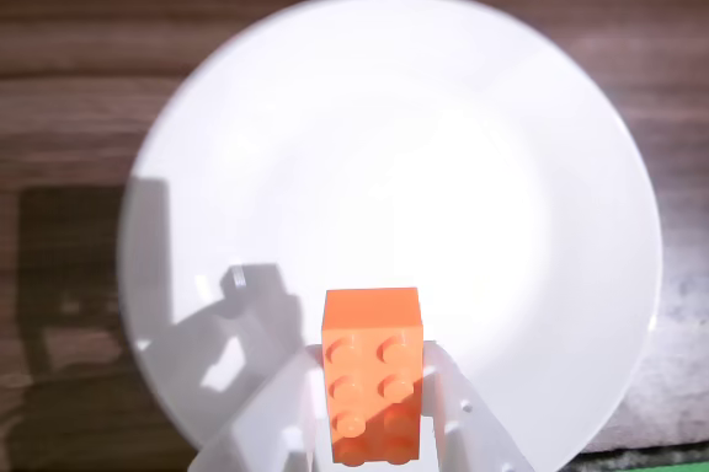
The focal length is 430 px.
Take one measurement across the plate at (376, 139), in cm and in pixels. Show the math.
True size ≈ 18.7 cm
Edges: (124, 204), (659, 244)
Size in the image = sqrt((659 - 124)^2 + (244 - 204)^2) = 536 px
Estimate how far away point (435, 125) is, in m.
0.177
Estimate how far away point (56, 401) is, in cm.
15.5
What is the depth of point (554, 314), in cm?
14.8
